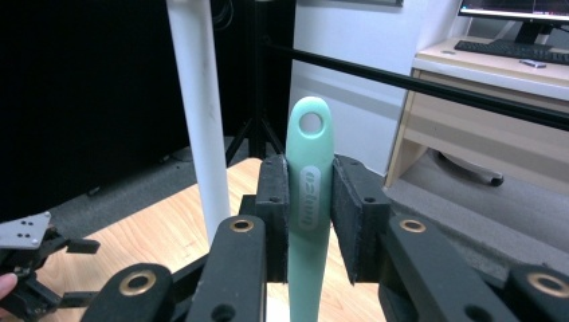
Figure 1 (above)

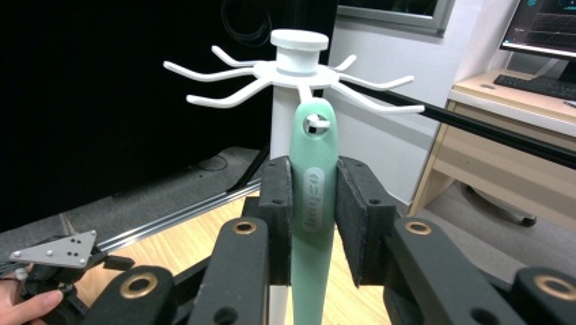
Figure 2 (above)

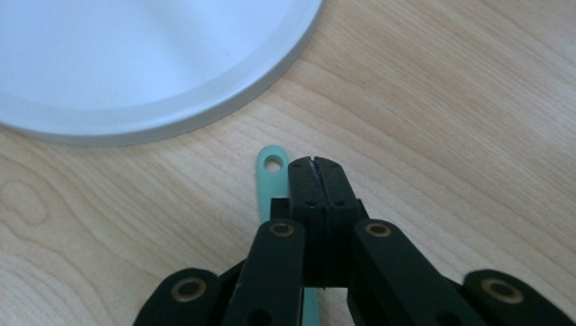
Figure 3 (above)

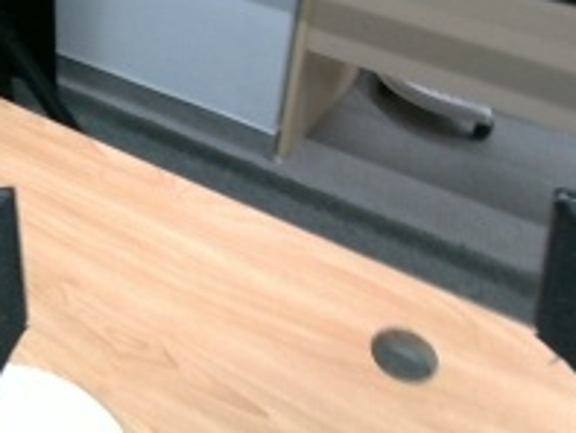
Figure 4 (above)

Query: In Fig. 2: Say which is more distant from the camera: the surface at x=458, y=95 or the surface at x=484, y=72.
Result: the surface at x=484, y=72
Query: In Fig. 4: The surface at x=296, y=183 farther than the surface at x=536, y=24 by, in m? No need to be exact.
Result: 0.3 m
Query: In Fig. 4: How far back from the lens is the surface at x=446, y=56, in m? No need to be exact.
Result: 1.4 m
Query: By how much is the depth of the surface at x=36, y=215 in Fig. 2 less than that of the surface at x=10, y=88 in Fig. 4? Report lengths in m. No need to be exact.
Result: 0.4 m
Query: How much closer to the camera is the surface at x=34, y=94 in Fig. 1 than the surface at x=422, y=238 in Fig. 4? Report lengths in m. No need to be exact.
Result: 0.5 m
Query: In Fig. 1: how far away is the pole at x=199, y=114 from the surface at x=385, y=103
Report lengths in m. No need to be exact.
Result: 1.4 m
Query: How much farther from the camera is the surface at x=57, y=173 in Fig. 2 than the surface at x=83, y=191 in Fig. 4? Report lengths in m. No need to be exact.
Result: 0.6 m
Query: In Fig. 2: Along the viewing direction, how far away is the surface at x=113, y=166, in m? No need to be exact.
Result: 1.3 m
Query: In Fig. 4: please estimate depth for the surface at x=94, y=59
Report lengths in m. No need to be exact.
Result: 1.8 m
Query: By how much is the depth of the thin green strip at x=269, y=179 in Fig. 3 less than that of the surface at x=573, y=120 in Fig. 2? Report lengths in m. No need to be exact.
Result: 0.9 m
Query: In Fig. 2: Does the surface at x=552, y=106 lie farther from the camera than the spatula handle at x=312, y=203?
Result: yes
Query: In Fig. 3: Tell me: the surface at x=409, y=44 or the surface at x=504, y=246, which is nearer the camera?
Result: the surface at x=504, y=246
